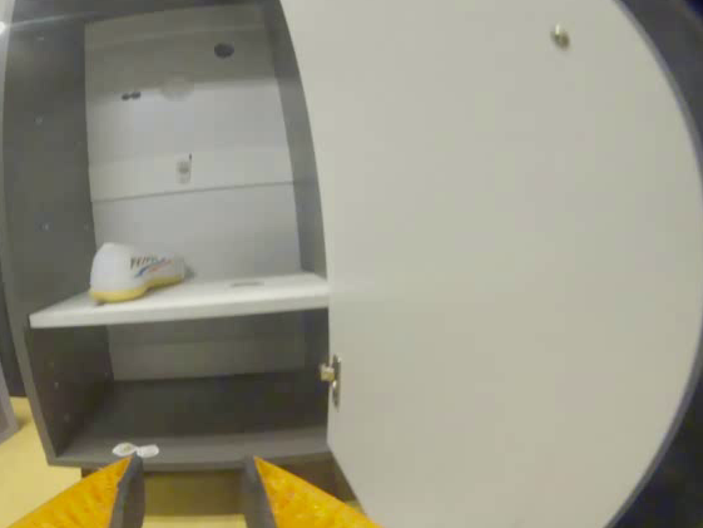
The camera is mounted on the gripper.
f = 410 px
The depth of point (209, 230) is 0.645 metres.
The Euclidean distance from point (312, 425) to point (466, 384) measures 0.345 metres.
The range offset of point (312, 425) beyond point (88, 494) is 0.414 metres.
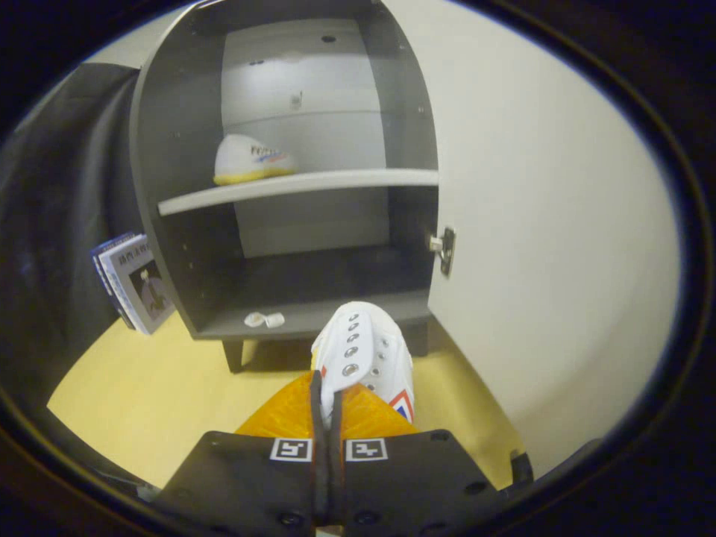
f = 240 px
The depth of point (417, 414) is 0.289 metres.
The Euclidean distance from point (253, 165) to point (359, 149) measures 0.291 metres.
